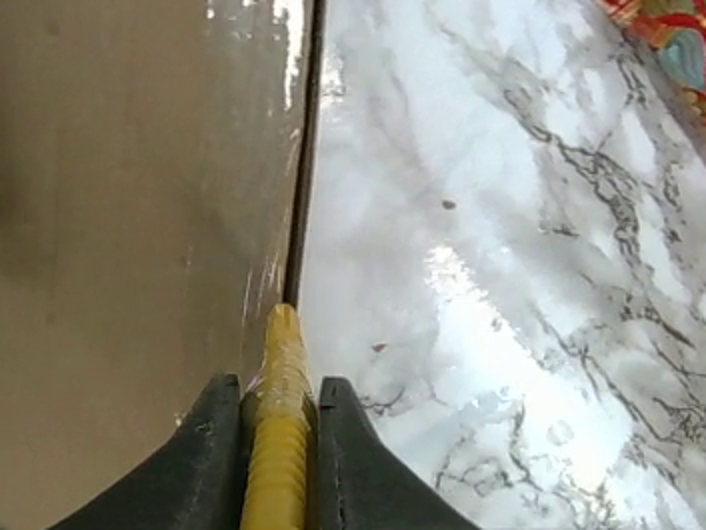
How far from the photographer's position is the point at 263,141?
0.20 m

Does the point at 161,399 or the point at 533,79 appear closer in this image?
the point at 161,399

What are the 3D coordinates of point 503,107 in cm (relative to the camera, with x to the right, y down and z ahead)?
(4.7, -4.9, 24.9)

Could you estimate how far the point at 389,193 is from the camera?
25.0cm

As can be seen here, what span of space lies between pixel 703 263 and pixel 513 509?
4.07 inches

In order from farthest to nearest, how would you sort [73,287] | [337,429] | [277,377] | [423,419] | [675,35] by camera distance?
[423,419] → [675,35] → [73,287] → [277,377] → [337,429]

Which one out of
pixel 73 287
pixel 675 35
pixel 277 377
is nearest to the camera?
pixel 277 377

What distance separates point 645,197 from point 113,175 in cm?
16.8

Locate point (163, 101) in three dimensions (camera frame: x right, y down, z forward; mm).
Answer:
(-45, -39, 185)

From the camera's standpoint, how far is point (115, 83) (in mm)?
181

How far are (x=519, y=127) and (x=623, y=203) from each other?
0.139 feet

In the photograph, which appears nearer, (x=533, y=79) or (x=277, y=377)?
(x=277, y=377)

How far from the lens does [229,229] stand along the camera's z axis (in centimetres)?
19.2

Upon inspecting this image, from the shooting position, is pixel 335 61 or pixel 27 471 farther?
pixel 335 61

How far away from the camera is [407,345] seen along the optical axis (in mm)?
257

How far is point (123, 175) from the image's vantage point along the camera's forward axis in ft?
0.60

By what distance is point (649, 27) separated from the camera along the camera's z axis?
0.759 ft

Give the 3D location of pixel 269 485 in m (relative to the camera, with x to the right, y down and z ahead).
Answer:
(-0.011, 0.029, 0.102)

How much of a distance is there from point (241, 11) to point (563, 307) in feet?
0.46

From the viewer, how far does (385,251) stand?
252 millimetres

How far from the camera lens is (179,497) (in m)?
0.09

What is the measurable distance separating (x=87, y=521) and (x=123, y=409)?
114mm

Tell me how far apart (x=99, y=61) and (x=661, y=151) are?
0.572 feet
